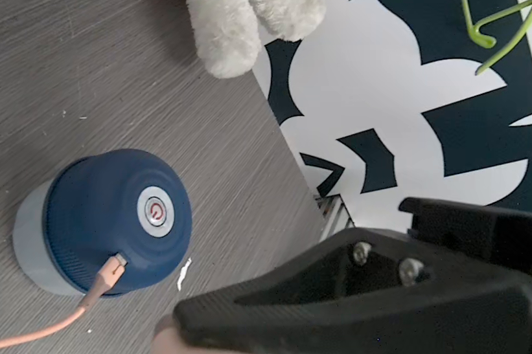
Input: In normalised coordinates running from -1 at the left edge to +1 at the right edge, is the dark blue cordless meat grinder's horizontal coordinate negative or positive?
a: positive
b: negative
Output: b
Input: Where, left or right, would the dark blue cordless meat grinder be in a top-bottom flipped copy of the picture?
a: right
b: left
Output: b
